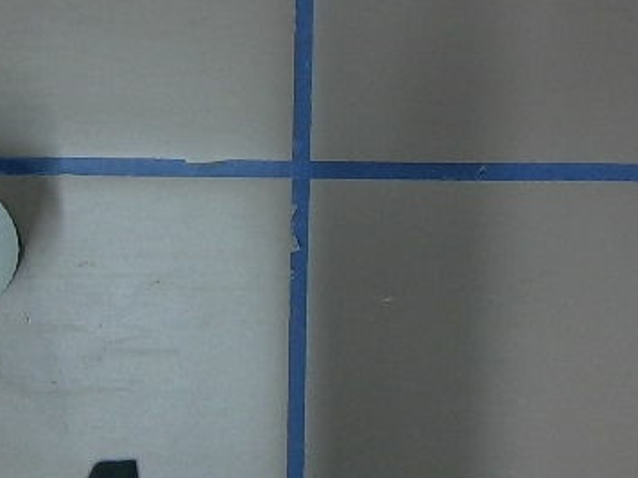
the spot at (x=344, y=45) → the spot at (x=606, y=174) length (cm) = 16
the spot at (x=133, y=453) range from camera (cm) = 49
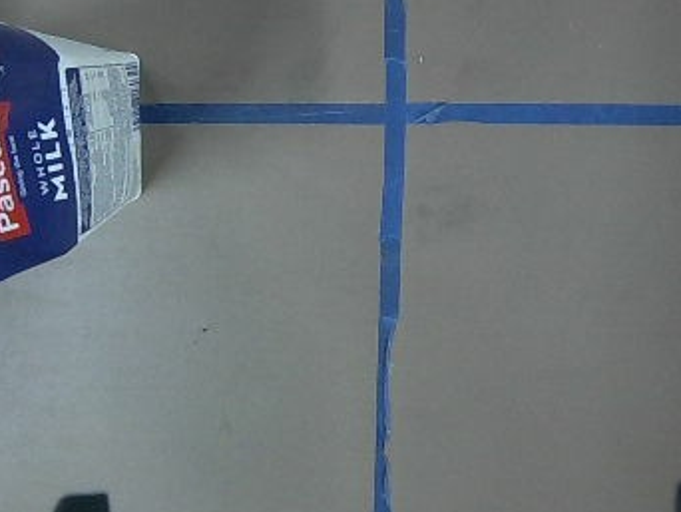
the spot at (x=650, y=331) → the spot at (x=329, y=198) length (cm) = 17
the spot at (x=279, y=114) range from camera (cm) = 44
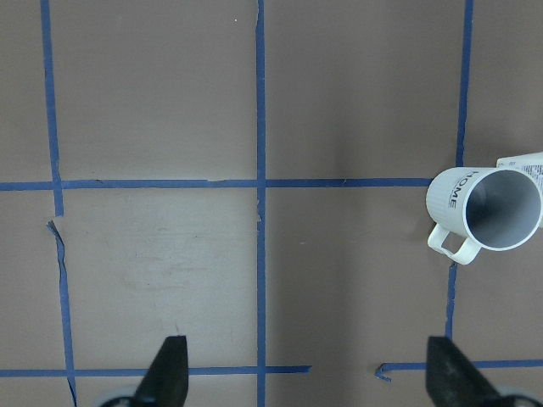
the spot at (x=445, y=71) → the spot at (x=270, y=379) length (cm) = 43
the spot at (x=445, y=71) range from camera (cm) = 46
